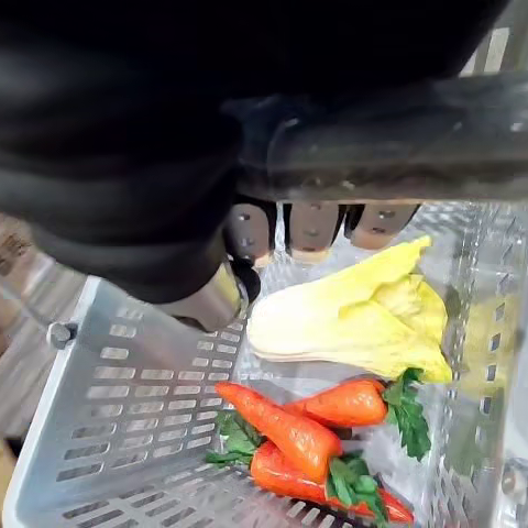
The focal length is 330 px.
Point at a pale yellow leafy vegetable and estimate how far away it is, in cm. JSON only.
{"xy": [391, 323], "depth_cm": 30.1}
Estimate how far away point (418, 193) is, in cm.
5.9
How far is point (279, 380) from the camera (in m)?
0.374
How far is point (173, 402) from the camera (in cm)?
31.9
